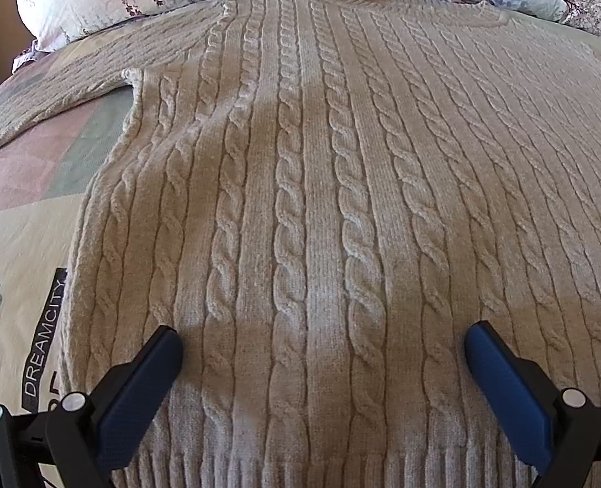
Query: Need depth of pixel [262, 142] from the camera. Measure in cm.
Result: Approximately 15.7 centimeters.
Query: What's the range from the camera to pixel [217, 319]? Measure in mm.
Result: The camera is 114 millimeters from pixel [217, 319].
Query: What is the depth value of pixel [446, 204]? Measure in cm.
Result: Around 13.2 centimeters.
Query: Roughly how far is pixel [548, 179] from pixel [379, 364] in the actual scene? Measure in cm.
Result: roughly 13.1 centimeters
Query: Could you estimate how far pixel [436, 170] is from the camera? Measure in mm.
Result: About 142 millimeters from the camera.
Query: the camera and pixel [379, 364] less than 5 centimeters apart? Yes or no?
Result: no
